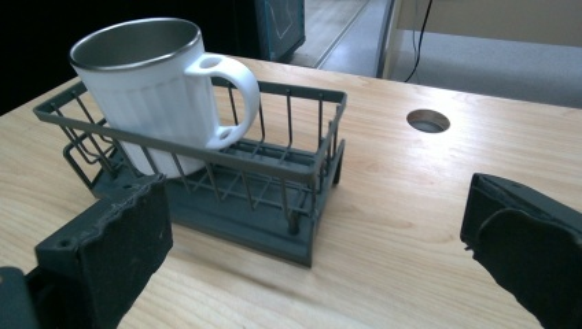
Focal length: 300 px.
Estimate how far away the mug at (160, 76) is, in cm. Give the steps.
Actual size ≈ 12.4 cm
Endpoints: (68, 54), (259, 101)
Size in pixels = √((259 - 68)² + (101 - 54)²) = 197 px
Depth = focal length × actual size / size in pixels = 300 × 12.4 / 197 = 18.9 cm
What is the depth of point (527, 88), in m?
1.634
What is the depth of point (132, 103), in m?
0.189
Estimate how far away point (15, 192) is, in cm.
31.3
